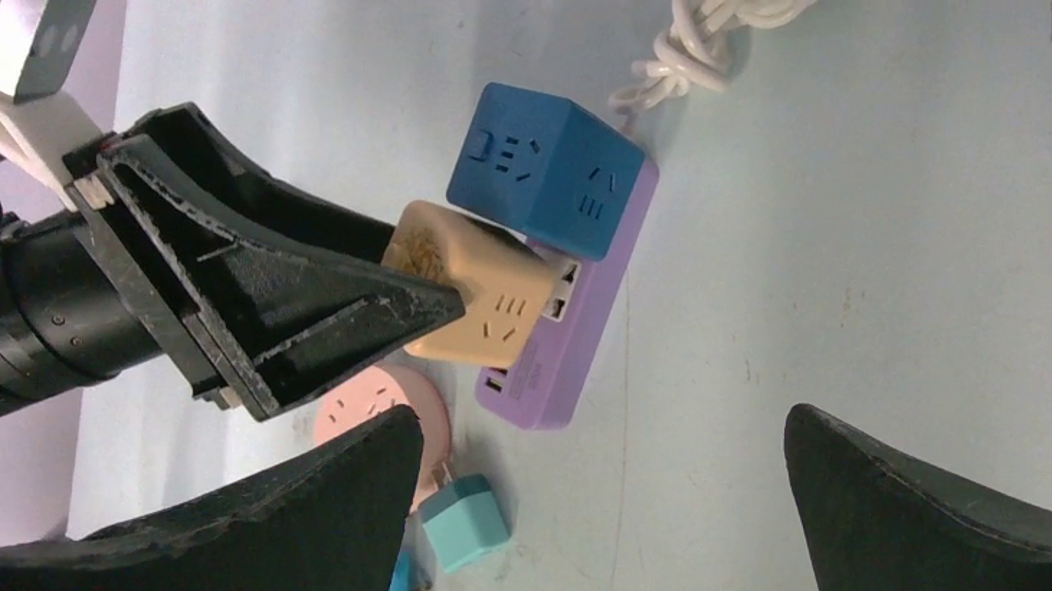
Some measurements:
[request] Estimate the width of the blue plug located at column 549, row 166: is it below 0.03 meters? Answer in JSON.
[reply] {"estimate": false}
[request] In the camera's frame, what displacement brings the blue plug located at column 549, row 166 to where the beige cube socket located at column 455, row 250 is? Give left/right, up/down and forward/back. (in m) Positive means right and down and forward. Answer in JSON.
[reply] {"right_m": -0.037, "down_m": 0.037, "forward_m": -0.007}
